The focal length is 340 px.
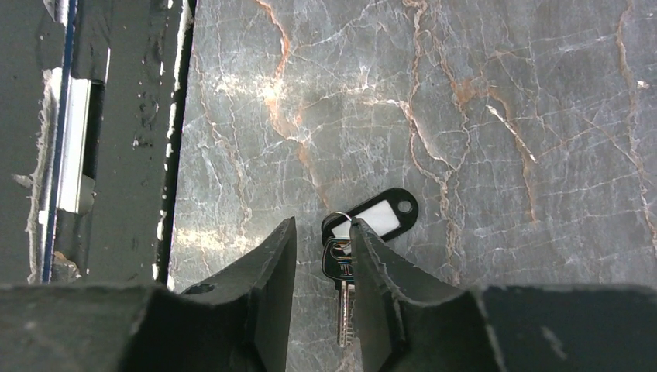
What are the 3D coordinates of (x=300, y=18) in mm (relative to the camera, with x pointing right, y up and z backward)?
(-13, 82, -163)

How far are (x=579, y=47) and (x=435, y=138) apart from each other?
7.6 cm

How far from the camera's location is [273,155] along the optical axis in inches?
6.47

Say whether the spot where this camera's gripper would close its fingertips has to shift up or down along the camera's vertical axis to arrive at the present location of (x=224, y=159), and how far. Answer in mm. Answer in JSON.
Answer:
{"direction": "up", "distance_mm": 31}

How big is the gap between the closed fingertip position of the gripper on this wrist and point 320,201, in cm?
1.6

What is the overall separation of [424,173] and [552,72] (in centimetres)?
7.4

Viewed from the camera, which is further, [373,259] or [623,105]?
[623,105]

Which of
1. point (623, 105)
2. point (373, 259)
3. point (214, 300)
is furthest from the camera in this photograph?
point (623, 105)

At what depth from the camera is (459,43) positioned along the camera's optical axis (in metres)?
0.156

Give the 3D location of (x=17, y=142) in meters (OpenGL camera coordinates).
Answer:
(-0.162, 0.023, -0.174)

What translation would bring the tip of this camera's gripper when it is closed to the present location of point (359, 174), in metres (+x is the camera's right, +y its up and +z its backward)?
(0.017, 0.023, -0.011)

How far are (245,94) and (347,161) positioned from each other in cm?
6.1

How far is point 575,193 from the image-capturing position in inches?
5.97

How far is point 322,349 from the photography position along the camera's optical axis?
163mm

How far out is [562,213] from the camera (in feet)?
0.499

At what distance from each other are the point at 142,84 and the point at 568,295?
0.192 m

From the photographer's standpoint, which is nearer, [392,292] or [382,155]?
[392,292]

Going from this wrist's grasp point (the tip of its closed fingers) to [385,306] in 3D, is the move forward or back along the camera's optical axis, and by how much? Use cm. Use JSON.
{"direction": "back", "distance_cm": 7.3}

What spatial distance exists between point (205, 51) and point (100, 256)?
0.119 m

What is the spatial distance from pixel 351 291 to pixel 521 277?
79 millimetres

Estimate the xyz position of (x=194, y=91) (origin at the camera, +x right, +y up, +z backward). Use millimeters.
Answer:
(-66, 48, -168)

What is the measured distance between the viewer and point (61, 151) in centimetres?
17.3

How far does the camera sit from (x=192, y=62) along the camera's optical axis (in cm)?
16.8

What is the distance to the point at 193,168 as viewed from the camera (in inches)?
6.63

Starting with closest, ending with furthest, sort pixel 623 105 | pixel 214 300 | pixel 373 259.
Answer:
pixel 214 300 < pixel 373 259 < pixel 623 105

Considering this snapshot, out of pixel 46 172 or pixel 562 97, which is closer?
pixel 562 97

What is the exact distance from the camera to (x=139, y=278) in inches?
6.73
